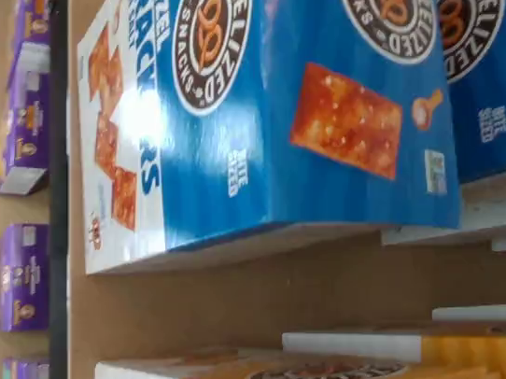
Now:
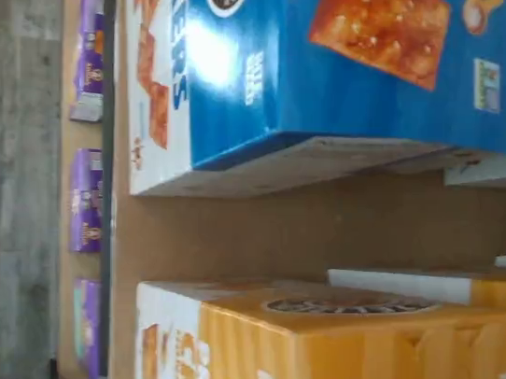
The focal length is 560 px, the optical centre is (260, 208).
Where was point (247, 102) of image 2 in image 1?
[231, 193]
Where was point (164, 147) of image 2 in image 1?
[132, 228]
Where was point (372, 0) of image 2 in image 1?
[340, 107]
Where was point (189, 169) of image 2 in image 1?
[163, 250]
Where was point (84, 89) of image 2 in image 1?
[14, 163]
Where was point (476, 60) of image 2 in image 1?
[425, 151]
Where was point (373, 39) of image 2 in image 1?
[343, 139]
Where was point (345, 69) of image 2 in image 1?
[322, 165]
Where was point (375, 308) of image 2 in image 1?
[353, 374]
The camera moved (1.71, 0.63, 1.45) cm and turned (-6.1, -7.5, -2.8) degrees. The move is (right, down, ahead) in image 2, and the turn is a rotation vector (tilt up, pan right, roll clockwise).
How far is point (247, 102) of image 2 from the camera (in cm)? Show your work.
In image 1: (231, 193)
Lens distortion: small
Corrected for the turn = (231, 193) rotated by (6.1, 7.5, 2.8) degrees = (307, 133)
Parallax in x = 307 - 247 = 60 px
Pixels from centre = 307 - 260 = 47 px
Depth = (focal length * move right - pixels from centre * move ahead) / parallax = (560 * 1.71 - 47 * 1.45) / 60 = (957.6 - 68.15) / 60 = 889.45 / 60 = 14.8 cm
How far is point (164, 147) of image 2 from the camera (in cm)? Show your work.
In image 1: (132, 228)
Lens distortion: small
Corrected for the turn = (132, 228) rotated by (6.1, 7.5, 2.8) degrees = (208, 164)
Parallax in x = 208 - 164 = 44 px
Pixels from centre = 208 - 260 = -52 px
Depth = (focal length * move right - pixels from centre * move ahead) / parallax = (560 * 1.71 - (-52) * 1.45) / 44 = (957.6 - (-75.4)) / 44 = 1033 / 44 = 23.5 cm
